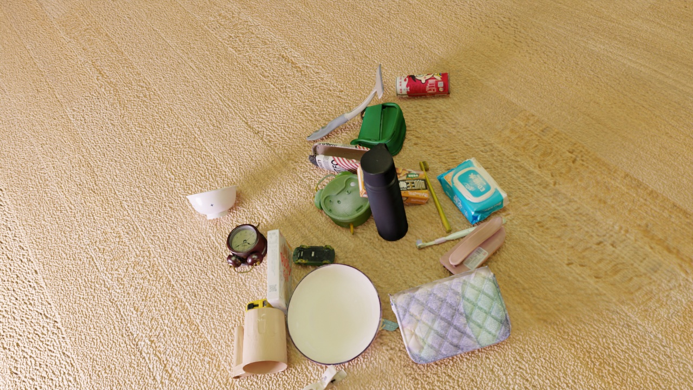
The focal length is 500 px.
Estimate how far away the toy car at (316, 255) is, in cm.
105.0
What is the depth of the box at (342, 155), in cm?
116.3
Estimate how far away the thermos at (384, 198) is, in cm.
97.6
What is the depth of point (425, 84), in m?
1.213
